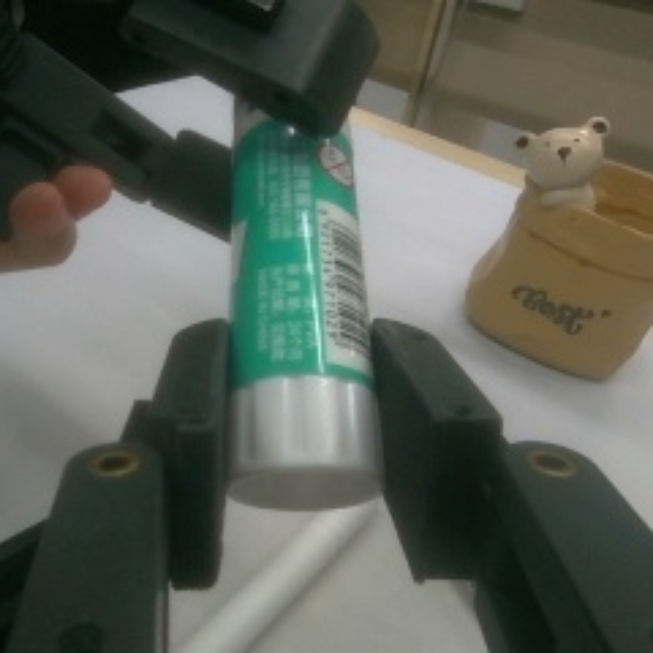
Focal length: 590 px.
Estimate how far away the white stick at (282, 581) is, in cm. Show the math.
True size ≈ 1.3 cm
Edge pixels: (266, 565), (297, 596)
Size in pixels = √((297 − 266)² + (596 − 565)²) = 44 px
Depth = focal length × true size ÷ size in pixels = 590 × 1.3 ÷ 44 = 17.4 cm
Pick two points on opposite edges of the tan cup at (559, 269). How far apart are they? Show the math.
True size ≈ 10.0 cm
Edge pixels: (504, 345), (633, 169)
Size in pixels = √((633 − 504)² + (345 − 169)²) = 218 px
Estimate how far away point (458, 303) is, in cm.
31.5
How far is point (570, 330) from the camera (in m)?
0.26
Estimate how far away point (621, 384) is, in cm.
27.4
